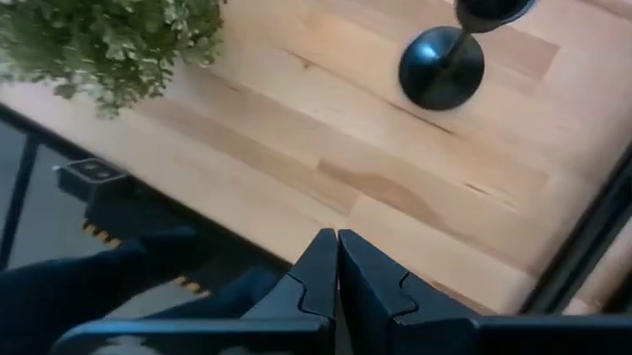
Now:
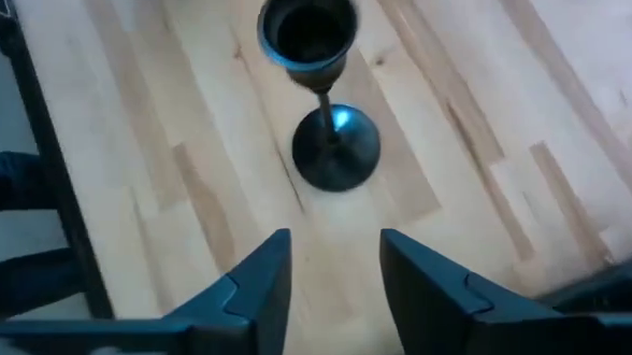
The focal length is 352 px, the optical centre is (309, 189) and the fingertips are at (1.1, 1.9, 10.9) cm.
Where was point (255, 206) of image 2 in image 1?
[416, 160]
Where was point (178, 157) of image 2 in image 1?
[327, 171]
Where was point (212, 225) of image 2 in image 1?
[393, 197]
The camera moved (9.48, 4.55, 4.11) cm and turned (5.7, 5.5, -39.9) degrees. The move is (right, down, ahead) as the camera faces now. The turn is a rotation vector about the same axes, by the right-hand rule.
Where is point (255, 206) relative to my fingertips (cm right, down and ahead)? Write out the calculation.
Match in image 1: (416, 160)
Lens distortion: small
Corrected for the turn = (416, 160) rotated by (-5.7, -5.5, 39.9) degrees = (365, 255)
Parallax in x = 365 − 255 = 110 px
Pixels from centre = 365 − 309 = 56 px
Depth = (focal length × move right − pixels from centre × move ahead) / parallax = (352 × 9.48 − 56 × 4.11) / 110 = (3336.96 − 230.16) / 110 = 3106.8 / 110 = 28.2 cm
Right of the camera = (x − centre x) × depth / focal length = (255 − 309) × 28.2 / 352 = -4.3 cm
Down from the camera = (y − centre y) × depth / focal length = (206 − 189) × 28.2 / 352 = 1.4 cm
Offset = (right, down, depth) − fingertips = (-4.3, 1.4, 28.2) − (1.1, 1.9, 10.9) = (-5.4, -0.5, 17.3) cm
Between the fingers? no
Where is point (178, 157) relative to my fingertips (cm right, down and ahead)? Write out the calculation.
Match in image 1: (327, 171)
Lens distortion: small
Corrected for the turn = (327, 171) rotated by (-5.7, -5.5, 39.9) degrees = (291, 208)
Parallax in x = 291 − 178 = 113 px
Pixels from centre = 291 − 309 = -18 px
Depth = (focal length × move right − pixels from centre × move ahead) / parallax = (352 × 9.48 − (-18) × 4.11) / 113 = (3336.96 − (-73.98)) / 113 = 3410.94 / 113 = 30.2 cm
Right of the camera = (x − centre x) × depth / focal length = (178 − 309) × 30.2 / 352 = -11.2 cm
Down from the camera = (y − centre y) × depth / focal length = (157 − 189) × 30.2 / 352 = -2.7 cm
Offset = (right, down, depth) − fingertips = (-11.2, -2.7, 30.2) − (1.1, 1.9, 10.9) = (-12.3, -4.6, 19.3) cm
Between the fingers? no
